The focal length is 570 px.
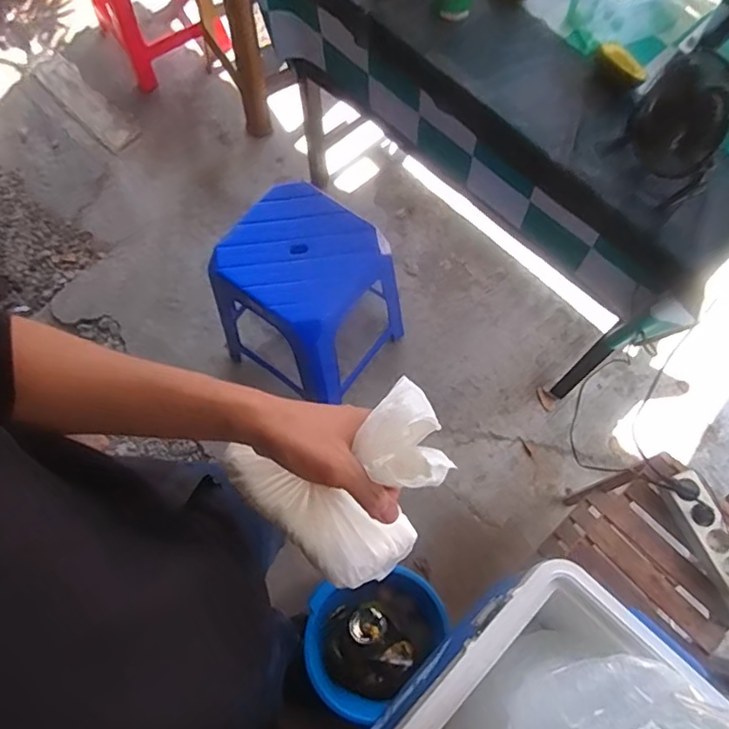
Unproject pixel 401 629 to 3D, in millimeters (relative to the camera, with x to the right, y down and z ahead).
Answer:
(82, 590, 1254)

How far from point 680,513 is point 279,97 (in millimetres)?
1455

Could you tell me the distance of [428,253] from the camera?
5.366 feet

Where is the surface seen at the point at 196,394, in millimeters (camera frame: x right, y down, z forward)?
(-117, 22, 404)

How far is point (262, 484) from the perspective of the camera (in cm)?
51.3

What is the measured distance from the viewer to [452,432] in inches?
57.78

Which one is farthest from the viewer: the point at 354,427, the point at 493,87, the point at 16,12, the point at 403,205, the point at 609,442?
the point at 16,12

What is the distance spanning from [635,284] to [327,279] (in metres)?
0.558

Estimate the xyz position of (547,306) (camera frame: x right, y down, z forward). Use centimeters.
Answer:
(49.8, -15.8, 153.5)

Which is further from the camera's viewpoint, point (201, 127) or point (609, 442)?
point (201, 127)

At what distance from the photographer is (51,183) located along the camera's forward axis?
5.700 feet

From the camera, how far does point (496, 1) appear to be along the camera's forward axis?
1.055 m

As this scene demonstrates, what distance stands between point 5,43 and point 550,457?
2032mm

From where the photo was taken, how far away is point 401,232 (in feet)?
5.447

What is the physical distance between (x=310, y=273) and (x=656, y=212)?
2.020ft

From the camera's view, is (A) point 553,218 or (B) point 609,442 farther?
(B) point 609,442

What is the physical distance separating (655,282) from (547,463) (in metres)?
0.622

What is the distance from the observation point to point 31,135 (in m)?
1.756

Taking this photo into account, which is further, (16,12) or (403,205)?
(16,12)

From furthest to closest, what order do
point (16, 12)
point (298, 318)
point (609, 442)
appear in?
1. point (16, 12)
2. point (609, 442)
3. point (298, 318)

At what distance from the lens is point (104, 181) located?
5.635 ft

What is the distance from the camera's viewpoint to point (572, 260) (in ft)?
3.414

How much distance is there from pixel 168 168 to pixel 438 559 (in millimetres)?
1329
